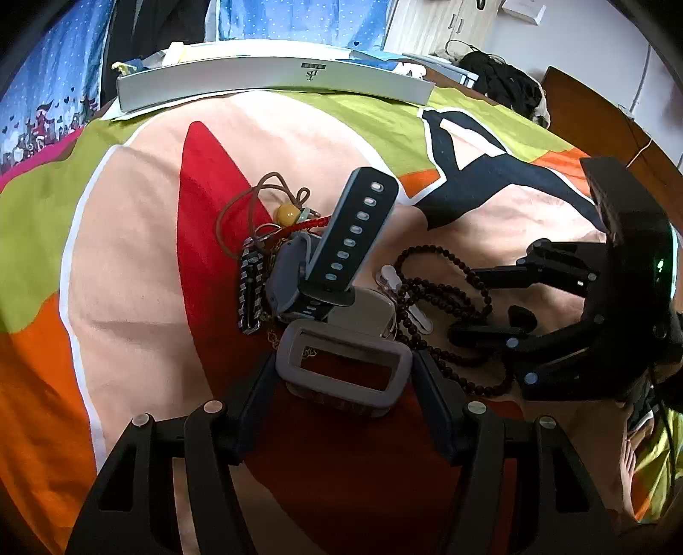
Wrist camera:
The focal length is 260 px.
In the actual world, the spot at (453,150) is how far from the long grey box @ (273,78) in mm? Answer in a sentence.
Measured point to point, the spot at (453,150) and the long grey box @ (273,78) are 203 millimeters apart.
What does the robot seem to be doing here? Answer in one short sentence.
It seems to be picking up or handling a grey rounded frame from a pile of small items.
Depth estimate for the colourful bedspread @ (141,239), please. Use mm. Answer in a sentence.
The colourful bedspread @ (141,239) sits 114 millimeters from the camera.
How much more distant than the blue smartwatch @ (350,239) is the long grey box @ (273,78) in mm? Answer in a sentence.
In this image, the long grey box @ (273,78) is behind the blue smartwatch @ (350,239) by roughly 80 millimeters.
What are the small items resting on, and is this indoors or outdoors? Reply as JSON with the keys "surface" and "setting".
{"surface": "colourful patterned fabric", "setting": "indoors"}
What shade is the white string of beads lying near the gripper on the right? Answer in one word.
Black
